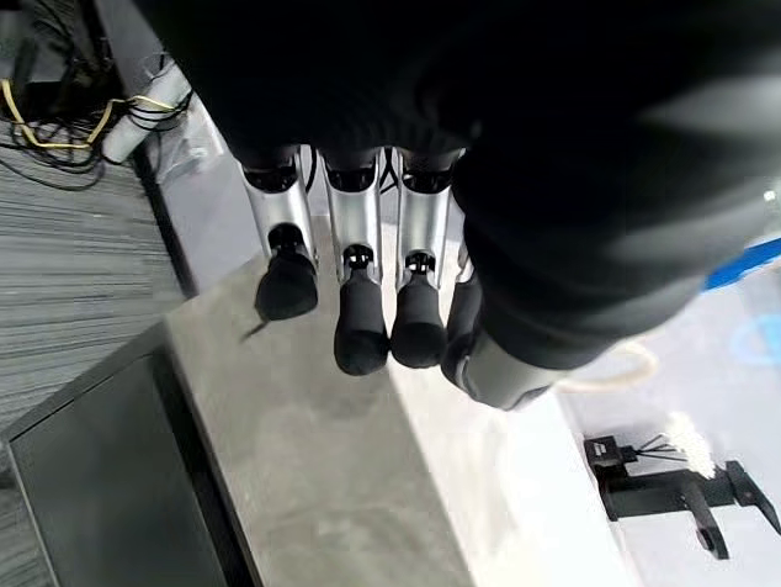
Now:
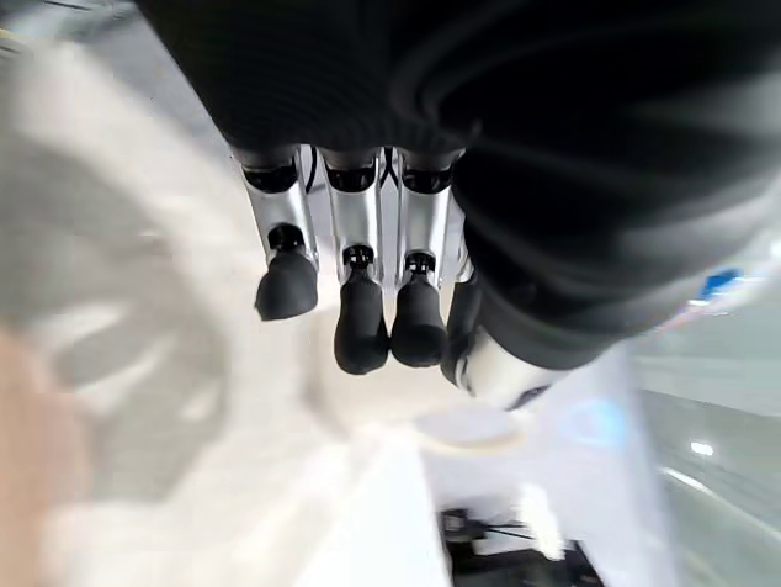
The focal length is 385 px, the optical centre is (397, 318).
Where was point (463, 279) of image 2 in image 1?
on the gripper
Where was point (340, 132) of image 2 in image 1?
on the gripper
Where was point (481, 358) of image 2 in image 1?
on the gripper
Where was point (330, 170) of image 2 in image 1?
on the gripper
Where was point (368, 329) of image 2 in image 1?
on the gripper
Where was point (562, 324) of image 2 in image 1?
on the gripper
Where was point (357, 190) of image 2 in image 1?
on the gripper
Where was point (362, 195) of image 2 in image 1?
on the gripper
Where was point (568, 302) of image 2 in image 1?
on the gripper
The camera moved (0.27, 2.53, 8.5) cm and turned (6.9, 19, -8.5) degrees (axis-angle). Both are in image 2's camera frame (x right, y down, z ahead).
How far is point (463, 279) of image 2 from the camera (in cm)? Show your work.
In image 1: it moves with the camera, so can't triangulate
Depth ~ 12.1 cm
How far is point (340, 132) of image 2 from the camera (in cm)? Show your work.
In image 1: it moves with the camera, so can't triangulate
Depth ~ 7.2 cm
